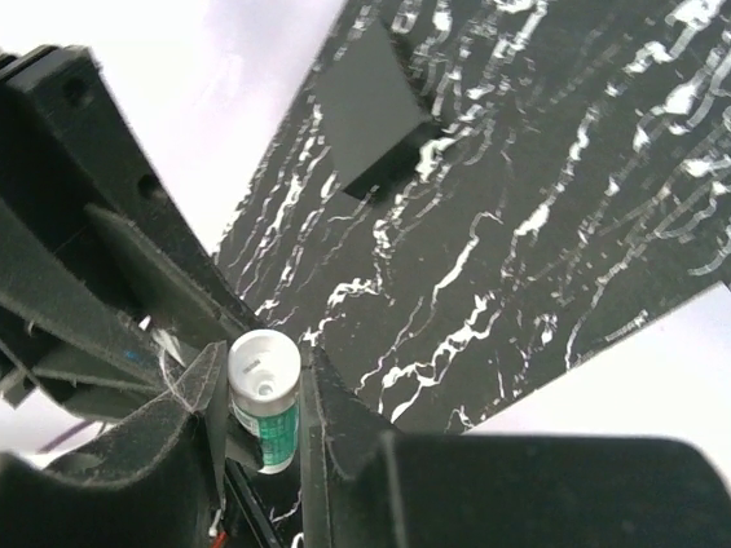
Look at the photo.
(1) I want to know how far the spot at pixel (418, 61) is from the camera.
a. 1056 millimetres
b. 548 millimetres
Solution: b
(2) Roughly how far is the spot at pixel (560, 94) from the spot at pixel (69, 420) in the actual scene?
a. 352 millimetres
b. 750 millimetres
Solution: b
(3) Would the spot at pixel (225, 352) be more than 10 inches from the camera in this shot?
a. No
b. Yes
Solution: a
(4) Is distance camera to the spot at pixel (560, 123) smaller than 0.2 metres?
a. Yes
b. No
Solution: b
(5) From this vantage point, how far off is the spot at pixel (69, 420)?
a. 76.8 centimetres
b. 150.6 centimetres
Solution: a
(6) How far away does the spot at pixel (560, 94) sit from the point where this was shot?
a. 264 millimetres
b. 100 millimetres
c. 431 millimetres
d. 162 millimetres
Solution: c
